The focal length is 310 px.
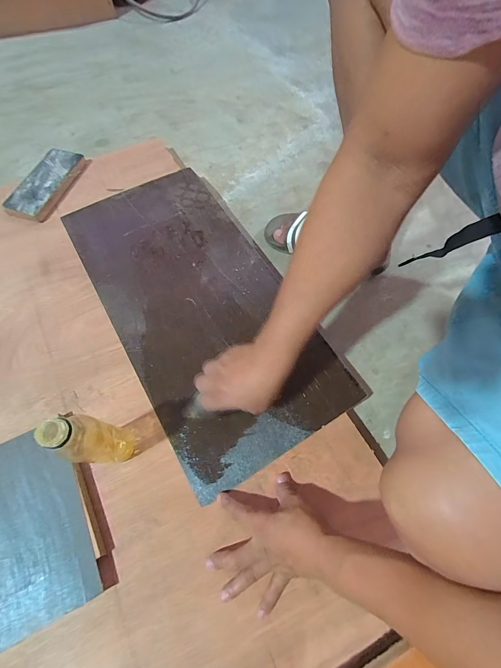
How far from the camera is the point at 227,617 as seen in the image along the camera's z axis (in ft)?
1.253

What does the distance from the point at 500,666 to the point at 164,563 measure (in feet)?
1.167

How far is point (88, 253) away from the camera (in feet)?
2.065

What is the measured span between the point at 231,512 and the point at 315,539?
115 mm

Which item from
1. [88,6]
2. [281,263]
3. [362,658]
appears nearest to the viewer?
[362,658]

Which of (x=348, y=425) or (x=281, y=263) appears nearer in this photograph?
(x=348, y=425)

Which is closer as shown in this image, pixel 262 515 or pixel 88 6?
pixel 262 515

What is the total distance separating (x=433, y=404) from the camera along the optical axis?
0.262m

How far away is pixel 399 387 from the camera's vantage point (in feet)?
1.795

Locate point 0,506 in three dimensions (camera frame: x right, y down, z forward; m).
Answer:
(-0.338, 0.234, 0.413)

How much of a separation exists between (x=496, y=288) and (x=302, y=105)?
84.7 cm

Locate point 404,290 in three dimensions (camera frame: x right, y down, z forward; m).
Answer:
(0.315, -0.088, 0.625)

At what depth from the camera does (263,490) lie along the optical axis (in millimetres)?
439

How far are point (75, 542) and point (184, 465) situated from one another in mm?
161

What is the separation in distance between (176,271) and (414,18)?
0.484m

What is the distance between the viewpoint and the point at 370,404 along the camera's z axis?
536mm

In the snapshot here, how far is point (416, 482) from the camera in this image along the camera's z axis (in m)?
0.233

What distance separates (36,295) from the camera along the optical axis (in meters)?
0.577

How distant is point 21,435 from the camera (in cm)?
45.8

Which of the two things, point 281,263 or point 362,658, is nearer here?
point 362,658

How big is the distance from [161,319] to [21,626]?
434 millimetres

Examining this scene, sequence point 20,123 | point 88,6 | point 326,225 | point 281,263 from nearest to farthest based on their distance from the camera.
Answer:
point 326,225, point 281,263, point 20,123, point 88,6

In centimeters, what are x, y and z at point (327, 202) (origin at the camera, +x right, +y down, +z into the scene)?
(7.5, -12.8, 29.8)
